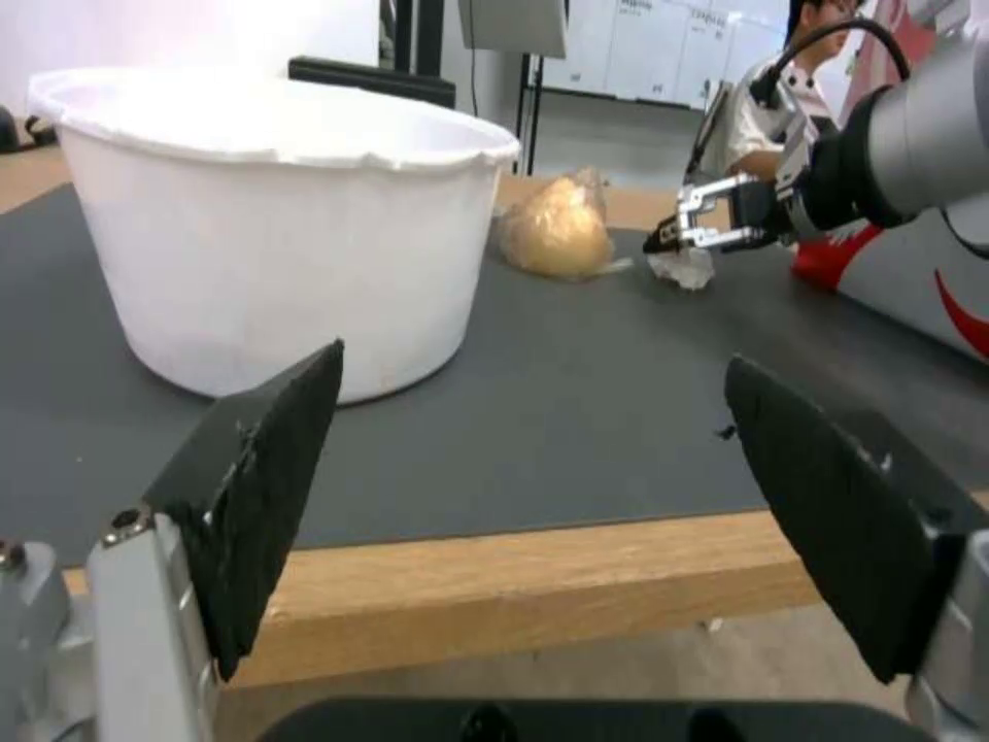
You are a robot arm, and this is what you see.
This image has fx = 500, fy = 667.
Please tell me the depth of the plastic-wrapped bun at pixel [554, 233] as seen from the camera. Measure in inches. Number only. 16.2
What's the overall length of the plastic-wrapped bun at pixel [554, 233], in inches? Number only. 3.5
